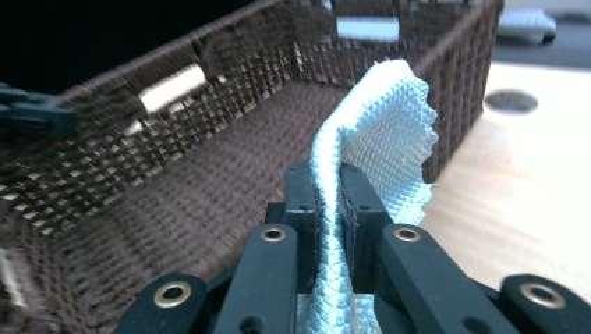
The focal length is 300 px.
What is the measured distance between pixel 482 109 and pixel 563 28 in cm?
192.1

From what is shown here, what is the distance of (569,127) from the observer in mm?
281

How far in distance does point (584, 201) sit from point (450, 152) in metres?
0.10

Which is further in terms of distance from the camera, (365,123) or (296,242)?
(365,123)

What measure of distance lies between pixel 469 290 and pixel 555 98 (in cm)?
37.2

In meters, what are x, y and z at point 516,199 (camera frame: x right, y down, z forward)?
(0.173, 0.026, 0.234)

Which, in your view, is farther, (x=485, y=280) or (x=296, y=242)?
(x=485, y=280)

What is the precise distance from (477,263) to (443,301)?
0.617 ft

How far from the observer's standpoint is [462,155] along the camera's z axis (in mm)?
281

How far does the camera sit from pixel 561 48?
1.47 meters

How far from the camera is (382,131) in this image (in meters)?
0.13

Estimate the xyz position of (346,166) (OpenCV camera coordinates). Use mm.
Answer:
(17, 0, 101)

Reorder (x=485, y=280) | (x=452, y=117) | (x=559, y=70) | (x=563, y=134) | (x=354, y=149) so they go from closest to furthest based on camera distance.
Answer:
1. (x=354, y=149)
2. (x=485, y=280)
3. (x=452, y=117)
4. (x=563, y=134)
5. (x=559, y=70)

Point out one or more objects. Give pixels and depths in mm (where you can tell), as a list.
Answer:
- basket [211, 105]
- cloth [390, 117]: 125 mm

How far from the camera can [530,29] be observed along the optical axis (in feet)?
5.06

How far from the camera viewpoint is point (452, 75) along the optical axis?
0.21 metres

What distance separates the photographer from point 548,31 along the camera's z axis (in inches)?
59.44

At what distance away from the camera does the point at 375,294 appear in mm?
75
